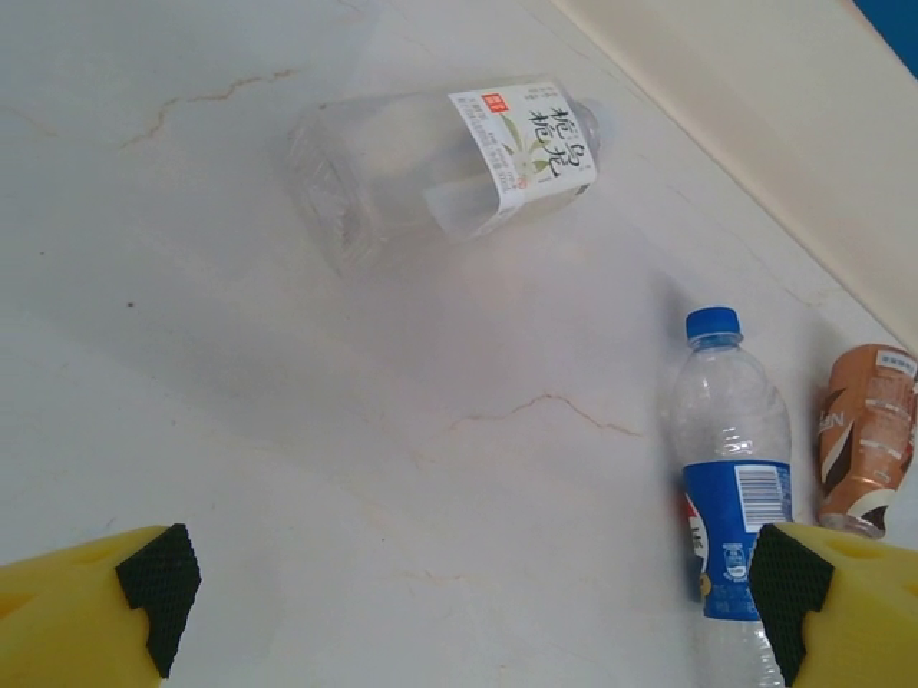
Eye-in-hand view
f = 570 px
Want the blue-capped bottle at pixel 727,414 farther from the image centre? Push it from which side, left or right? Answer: left
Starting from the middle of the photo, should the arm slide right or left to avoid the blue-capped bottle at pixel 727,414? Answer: left
